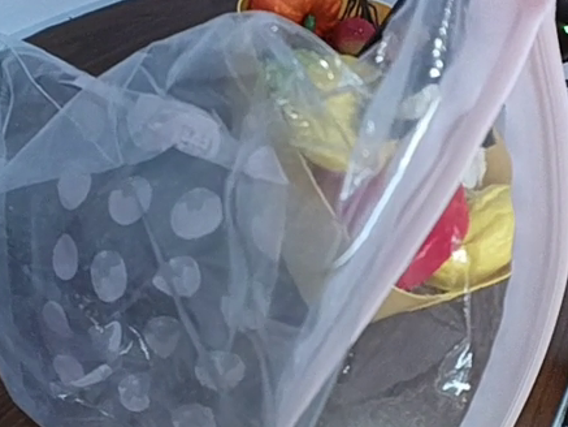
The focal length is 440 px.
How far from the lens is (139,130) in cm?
18.8

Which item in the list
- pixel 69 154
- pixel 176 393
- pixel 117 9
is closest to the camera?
pixel 176 393

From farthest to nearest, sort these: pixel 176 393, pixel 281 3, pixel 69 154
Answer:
1. pixel 281 3
2. pixel 69 154
3. pixel 176 393

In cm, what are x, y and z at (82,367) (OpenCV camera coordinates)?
(-9.3, 7.1, 17.9)

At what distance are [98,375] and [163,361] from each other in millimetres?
34

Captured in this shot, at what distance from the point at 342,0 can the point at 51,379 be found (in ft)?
1.20

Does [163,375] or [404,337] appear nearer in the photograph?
[163,375]

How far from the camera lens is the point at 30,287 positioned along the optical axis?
18.9cm

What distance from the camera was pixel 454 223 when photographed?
0.20 metres

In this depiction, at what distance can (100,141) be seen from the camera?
0.19 metres

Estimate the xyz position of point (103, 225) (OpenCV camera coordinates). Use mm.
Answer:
(-83, 5, 190)

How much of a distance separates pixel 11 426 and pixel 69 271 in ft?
0.48

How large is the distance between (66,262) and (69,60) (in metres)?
0.31

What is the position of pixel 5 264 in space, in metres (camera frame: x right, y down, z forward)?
(-0.141, 0.024, 0.190)

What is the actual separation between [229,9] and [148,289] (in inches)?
17.97

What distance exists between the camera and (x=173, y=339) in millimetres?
178

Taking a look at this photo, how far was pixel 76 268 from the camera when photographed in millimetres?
189

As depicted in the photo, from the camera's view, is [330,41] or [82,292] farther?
[330,41]

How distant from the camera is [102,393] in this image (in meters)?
0.18

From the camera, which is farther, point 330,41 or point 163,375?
point 330,41

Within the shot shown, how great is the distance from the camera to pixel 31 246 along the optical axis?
0.19 m

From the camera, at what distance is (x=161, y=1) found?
49.8 centimetres

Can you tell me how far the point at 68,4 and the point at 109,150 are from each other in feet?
1.26
